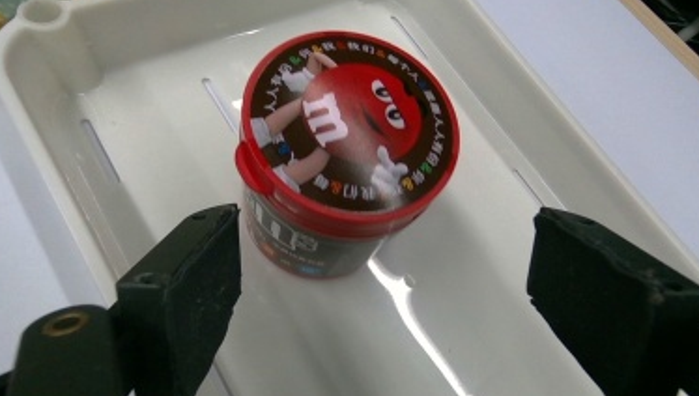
Q1. Looking at this photo, what's the depth of the tray wall seen at (42, 94)? A rough figure will do. Tell me briefly.
A1. Depth: 6 in.

Q2. The tub seen at (346, 150) — depth? A rough figure will do. Answer in a sentence.
A2. The depth is 4 in.

Q3. Would you say pixel (357, 281) or pixel (359, 215) is farther from the camera? Answer in a sentence.
A3. It would be pixel (357, 281).

Q4. Which has the lower depth value, pixel (294, 245) or pixel (412, 380)? Tell me briefly.
A4. Closer: pixel (294, 245)

